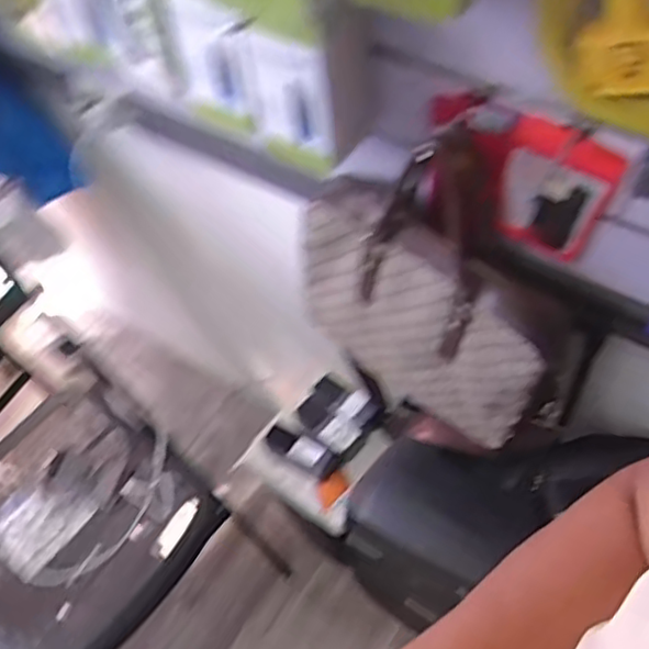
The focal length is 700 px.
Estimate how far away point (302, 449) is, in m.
1.242
